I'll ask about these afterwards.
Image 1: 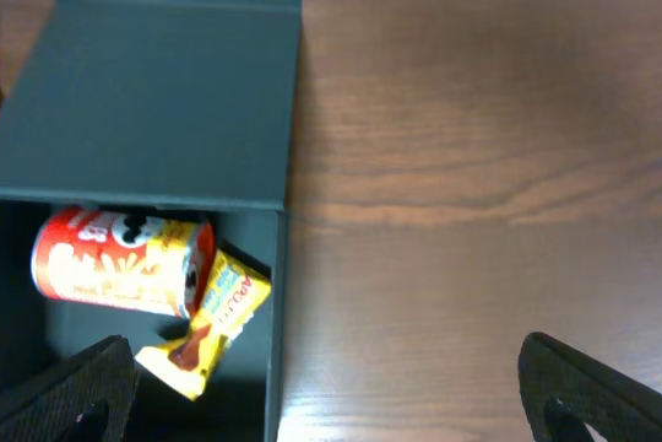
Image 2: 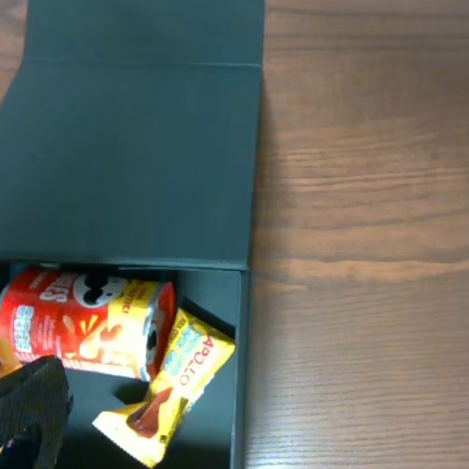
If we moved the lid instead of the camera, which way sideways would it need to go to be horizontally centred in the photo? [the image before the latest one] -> right
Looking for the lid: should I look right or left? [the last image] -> left
